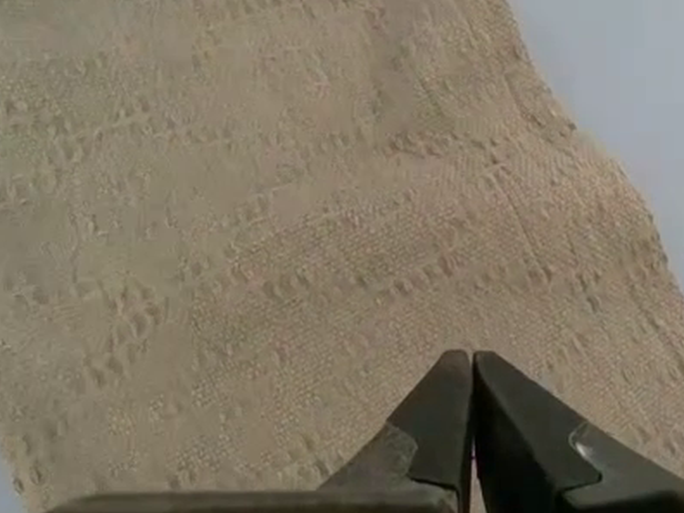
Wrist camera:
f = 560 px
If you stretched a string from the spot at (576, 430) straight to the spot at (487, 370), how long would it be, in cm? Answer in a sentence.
The spot at (576, 430) and the spot at (487, 370) are 2.5 cm apart.
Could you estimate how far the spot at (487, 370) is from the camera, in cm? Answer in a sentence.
The estimated depth of the spot at (487, 370) from the camera is 9.2 cm.
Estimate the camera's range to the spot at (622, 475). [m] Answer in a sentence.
Looking through the camera, the spot at (622, 475) is about 0.056 m away.
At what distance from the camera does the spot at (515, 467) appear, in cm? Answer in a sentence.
The spot at (515, 467) lies at roughly 7.1 cm from the camera.
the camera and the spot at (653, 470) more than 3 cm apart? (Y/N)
Y.
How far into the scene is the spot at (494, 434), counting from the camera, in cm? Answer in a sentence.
Looking through the camera, the spot at (494, 434) is about 8.0 cm away.
